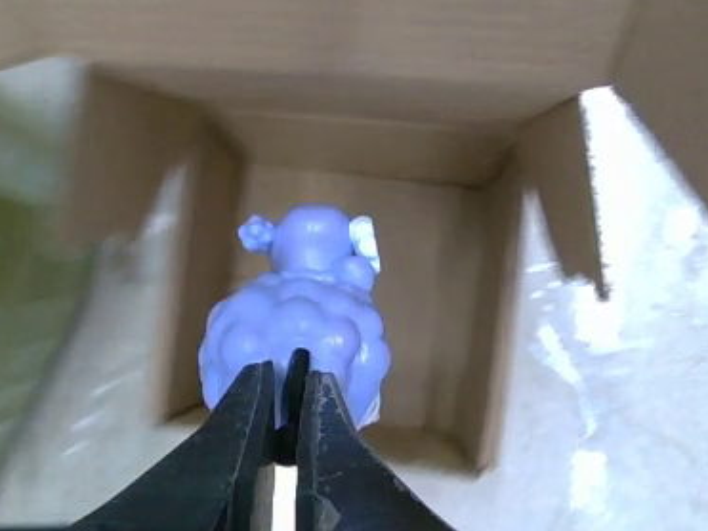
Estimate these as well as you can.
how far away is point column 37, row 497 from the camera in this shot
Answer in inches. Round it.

12

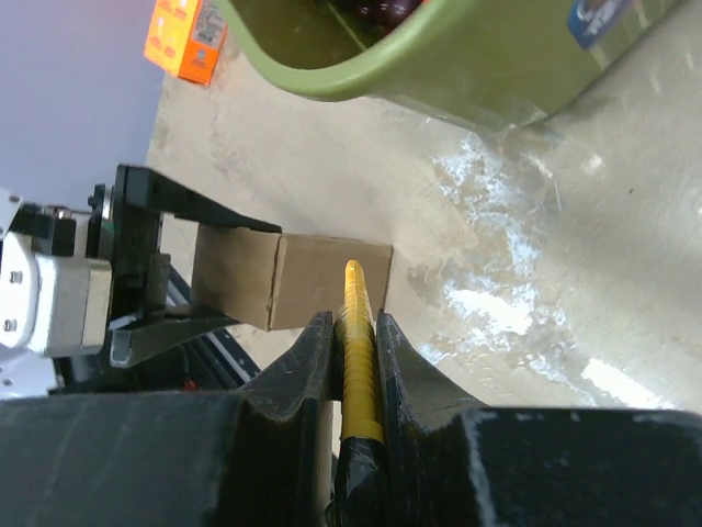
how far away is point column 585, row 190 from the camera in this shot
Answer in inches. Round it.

10

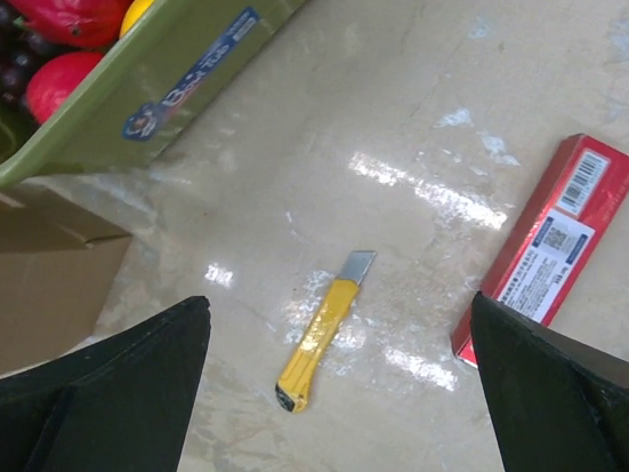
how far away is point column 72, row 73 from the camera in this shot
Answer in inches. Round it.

12

